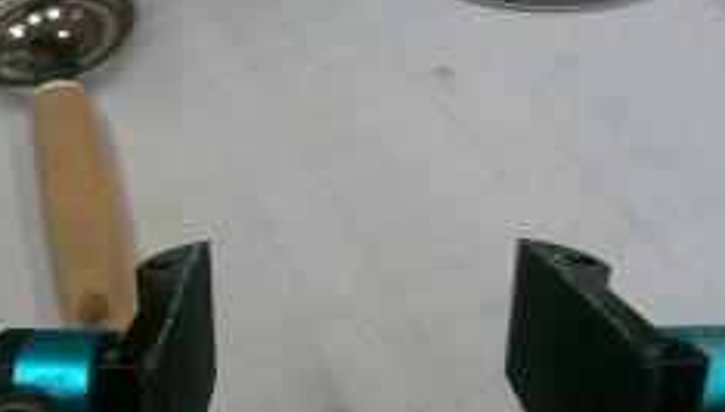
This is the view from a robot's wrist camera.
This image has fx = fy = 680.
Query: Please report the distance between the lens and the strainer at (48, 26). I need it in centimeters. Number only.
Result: 28.6
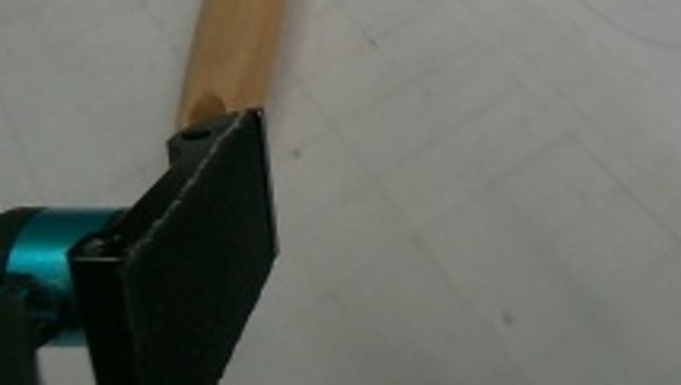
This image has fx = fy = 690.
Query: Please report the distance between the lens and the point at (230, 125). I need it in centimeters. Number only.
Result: 9.6
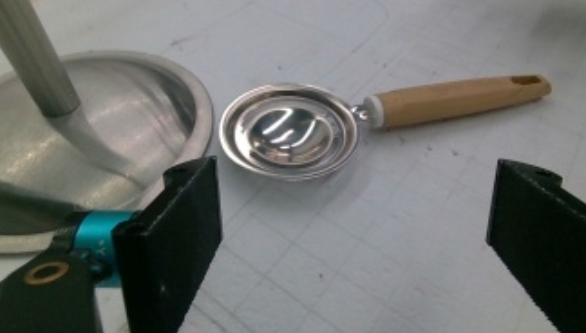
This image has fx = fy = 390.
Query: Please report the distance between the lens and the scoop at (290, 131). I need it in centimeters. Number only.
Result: 21.0
